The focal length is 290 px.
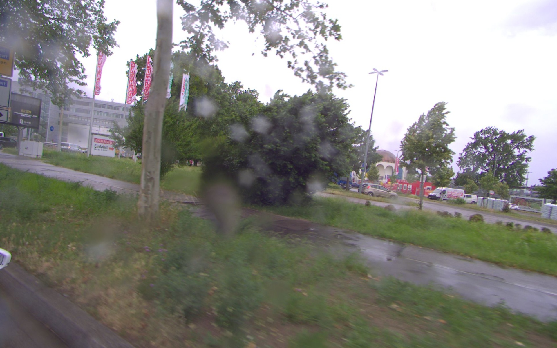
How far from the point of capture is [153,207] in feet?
16.5

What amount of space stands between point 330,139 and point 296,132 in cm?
150

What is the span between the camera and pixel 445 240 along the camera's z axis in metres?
8.26

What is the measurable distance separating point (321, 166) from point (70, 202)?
7939 millimetres

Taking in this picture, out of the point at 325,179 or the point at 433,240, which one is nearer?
the point at 433,240

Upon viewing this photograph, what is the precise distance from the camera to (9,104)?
454 inches

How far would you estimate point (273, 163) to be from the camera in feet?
35.9

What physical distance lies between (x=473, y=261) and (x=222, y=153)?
34.4 feet

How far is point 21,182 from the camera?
346 inches

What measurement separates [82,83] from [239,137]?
33.9 feet

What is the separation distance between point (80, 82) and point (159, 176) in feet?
47.2

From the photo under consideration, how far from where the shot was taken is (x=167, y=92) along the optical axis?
5.01 meters

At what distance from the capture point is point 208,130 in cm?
2355

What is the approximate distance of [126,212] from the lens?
6.71m

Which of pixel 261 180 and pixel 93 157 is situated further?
pixel 93 157

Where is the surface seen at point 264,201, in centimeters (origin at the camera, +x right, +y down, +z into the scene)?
(-69, 84, 1282)

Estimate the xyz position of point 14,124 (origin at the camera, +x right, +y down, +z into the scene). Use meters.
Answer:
(-10.85, -2.25, 11.68)

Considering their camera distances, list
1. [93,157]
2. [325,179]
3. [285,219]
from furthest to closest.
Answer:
1. [93,157]
2. [325,179]
3. [285,219]

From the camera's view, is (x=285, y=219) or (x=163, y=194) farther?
(x=285, y=219)

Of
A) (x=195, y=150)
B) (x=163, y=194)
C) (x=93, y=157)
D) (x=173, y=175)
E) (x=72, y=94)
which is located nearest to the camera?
(x=163, y=194)

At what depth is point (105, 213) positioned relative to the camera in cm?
634

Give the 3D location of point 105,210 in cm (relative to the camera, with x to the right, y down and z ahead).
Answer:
(-380, 60, 624)

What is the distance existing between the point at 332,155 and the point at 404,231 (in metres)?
4.00
